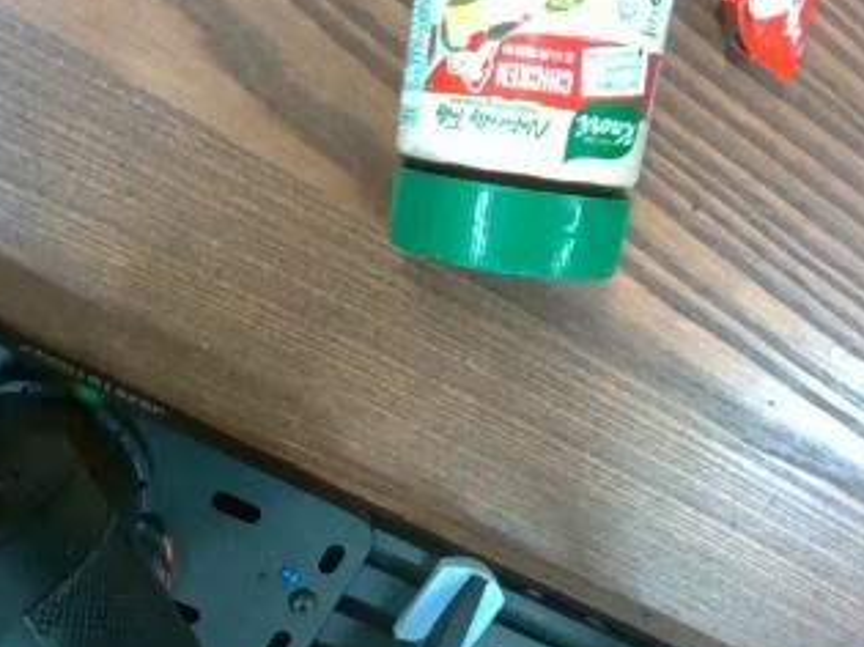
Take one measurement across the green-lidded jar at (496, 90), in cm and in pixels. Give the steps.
Physical size ≈ 6.3 cm
Endpoints: (403, 77), (651, 112)
Size in pixels = √((651 − 403)² + (112 − 77)²) = 250 px
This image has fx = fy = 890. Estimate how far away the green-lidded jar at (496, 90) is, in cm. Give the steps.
Depth = focal length × physical size ÷ size in pixels = 890 × 6.3 ÷ 250 = 22.4 cm
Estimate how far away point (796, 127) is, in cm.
29.3
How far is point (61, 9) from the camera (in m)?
0.25
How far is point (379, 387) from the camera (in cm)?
29.9
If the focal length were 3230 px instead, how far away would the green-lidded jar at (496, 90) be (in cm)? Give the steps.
Depth = focal length × physical size ÷ size in pixels = 3230 × 6.3 ÷ 250 = 81.4 cm
